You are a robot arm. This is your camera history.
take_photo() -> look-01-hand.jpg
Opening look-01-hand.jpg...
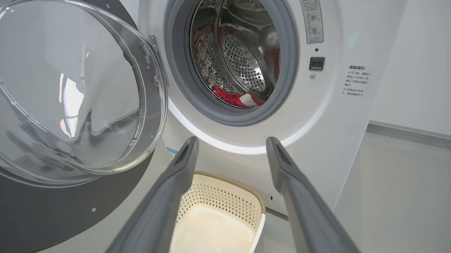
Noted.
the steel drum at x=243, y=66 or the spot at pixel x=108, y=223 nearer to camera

The spot at pixel x=108, y=223

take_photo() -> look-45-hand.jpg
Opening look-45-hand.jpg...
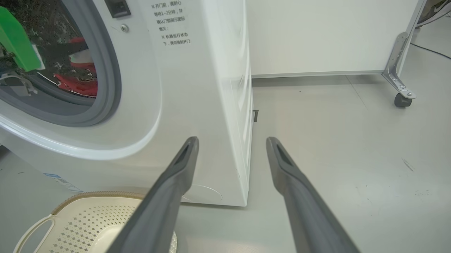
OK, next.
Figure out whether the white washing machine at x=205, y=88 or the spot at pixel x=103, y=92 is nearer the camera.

The white washing machine at x=205, y=88

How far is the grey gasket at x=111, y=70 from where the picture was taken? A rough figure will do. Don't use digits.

Nine inches

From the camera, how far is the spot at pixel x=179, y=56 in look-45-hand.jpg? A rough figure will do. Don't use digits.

Seven inches

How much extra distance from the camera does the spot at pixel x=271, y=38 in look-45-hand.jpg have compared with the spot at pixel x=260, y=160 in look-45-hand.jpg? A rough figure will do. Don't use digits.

Five inches

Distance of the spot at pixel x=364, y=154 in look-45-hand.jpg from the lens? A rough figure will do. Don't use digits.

Twenty inches

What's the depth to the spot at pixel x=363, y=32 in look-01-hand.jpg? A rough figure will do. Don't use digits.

Eight inches

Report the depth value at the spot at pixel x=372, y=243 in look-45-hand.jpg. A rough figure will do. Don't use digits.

Thirteen inches

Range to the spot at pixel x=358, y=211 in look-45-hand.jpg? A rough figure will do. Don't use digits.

Fifteen inches

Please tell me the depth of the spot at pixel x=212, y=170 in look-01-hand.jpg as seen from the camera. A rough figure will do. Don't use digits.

Twenty-two inches

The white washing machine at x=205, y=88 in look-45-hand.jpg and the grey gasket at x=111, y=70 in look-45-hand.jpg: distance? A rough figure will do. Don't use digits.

Five inches

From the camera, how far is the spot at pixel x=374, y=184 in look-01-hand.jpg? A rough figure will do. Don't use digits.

Twenty-three inches

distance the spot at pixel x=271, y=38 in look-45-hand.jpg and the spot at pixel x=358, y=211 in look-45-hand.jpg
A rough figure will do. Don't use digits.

Twenty-six inches

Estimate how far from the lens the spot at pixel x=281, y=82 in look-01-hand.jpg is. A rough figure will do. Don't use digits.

Twelve inches

